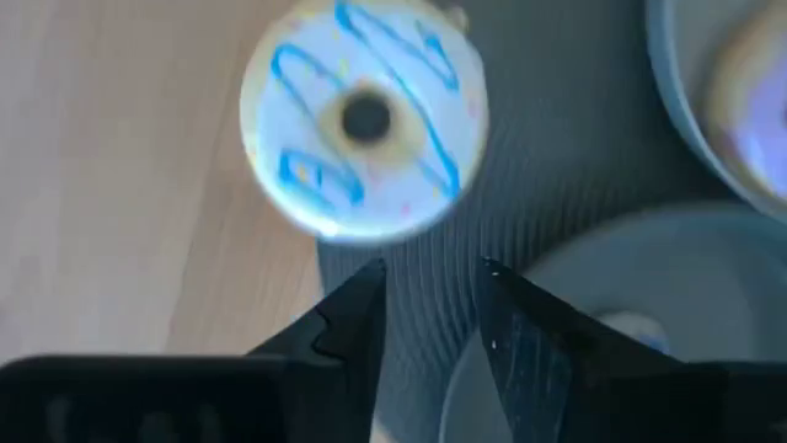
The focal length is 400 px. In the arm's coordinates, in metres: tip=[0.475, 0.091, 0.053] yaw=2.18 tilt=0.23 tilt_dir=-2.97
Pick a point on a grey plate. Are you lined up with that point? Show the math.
Grey plate: at (684, 265)
Spot straight below the gripper: (405, 247)
Offset right in the image ≈ 0.122 m
Offset up in the image ≈ -0.011 m
Image right, in the arm's axes = (cos(yaw), sin(yaw)) = (cos(2.18), sin(2.18)) = (-0.572, 0.820)
Image up, in the arm's axes = (-sin(yaw), cos(yaw)) = (-0.820, -0.572)
Move = offset right * image right + offset up * image up = 0.122 * (-0.572, 0.820) + (-0.011) * (-0.820, -0.572) = (-0.061, 0.106) m
New position = tip + move = (0.475, 0.091) + (-0.061, 0.106) = (0.414, 0.197) m
Length of the move = sqrt((-0.061)^2 + 0.106^2) = 0.122 m
Lined up (within 0.02 m)? 0.122 >= 0.02, so no
